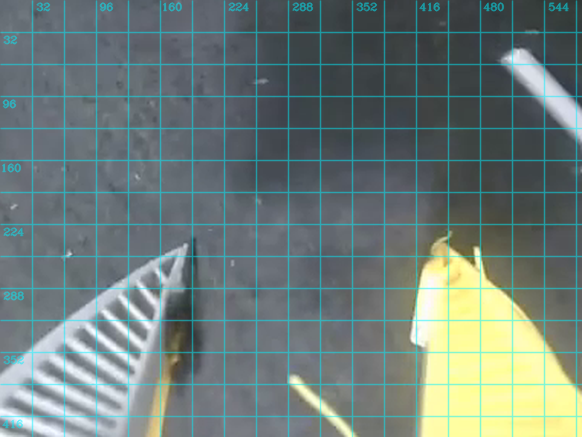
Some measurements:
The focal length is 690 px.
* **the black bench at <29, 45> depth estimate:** 15 centimetres.
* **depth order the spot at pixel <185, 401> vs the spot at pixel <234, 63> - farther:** The spot at pixel <185, 401>.
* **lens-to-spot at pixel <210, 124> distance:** 14 centimetres.
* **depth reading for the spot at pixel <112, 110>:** 15 centimetres.
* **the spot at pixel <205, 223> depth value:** 15 centimetres.
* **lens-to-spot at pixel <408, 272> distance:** 14 centimetres.
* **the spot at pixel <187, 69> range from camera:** 14 centimetres.
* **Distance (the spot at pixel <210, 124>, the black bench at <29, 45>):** 4 centimetres.
